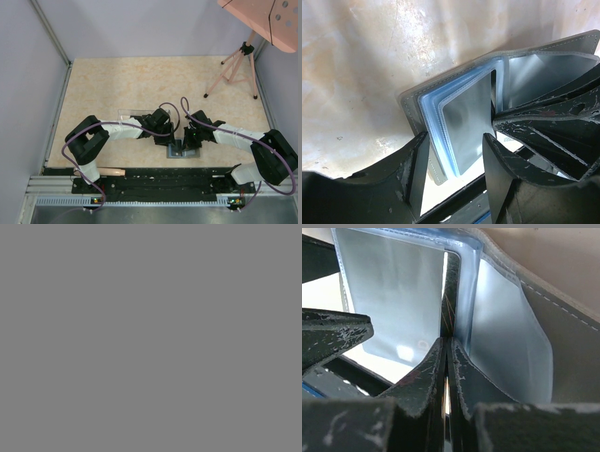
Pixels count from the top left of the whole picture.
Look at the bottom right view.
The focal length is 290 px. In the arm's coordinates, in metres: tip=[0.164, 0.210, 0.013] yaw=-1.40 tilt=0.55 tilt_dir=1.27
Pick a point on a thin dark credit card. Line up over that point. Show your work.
Thin dark credit card: pixel (449, 293)
Where the gripper would land: (452, 337)
Gap right in the picture ~ 0.004 m
Gap up in the picture ~ 0.034 m
Picture right, in the arm's axes = (cos(yaw), sin(yaw)) = (cos(-1.40), sin(-1.40)) = (0.170, -0.985)
Picture up, in the arm's axes = (-sin(yaw), cos(yaw)) = (0.985, 0.170)
Move = gap right * picture right + gap up * picture up = 0.004 * (0.170, -0.985) + 0.034 * (0.985, 0.170) = (0.034, 0.002) m
Target = tip + move = (0.164, 0.210) + (0.034, 0.002) = (0.198, 0.212) m
Distance to move = sqrt(0.034**2 + 0.002**2) = 0.034 m
Lined up already (within 0.02 m)? 0.034 >= 0.02, so no
